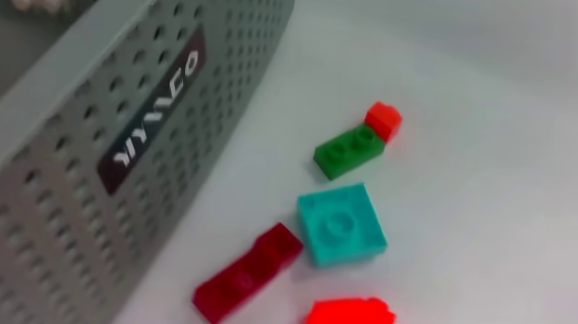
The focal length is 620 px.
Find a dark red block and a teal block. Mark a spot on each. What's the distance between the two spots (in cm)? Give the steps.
Dark red block: at (247, 273), depth ≈ 25.7 cm
Teal block: at (341, 223), depth ≈ 27.1 cm
Gap across the image ≈ 4.4 cm
Depth gap = 27.1 − 25.7 = 1.4 cm
Straight-line distance = √(gap across the image² + depth gap²) = √(4.4² + 1.4²) = 4.6 cm
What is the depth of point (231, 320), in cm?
25.3
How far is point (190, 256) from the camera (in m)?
0.267
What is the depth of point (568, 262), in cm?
28.0
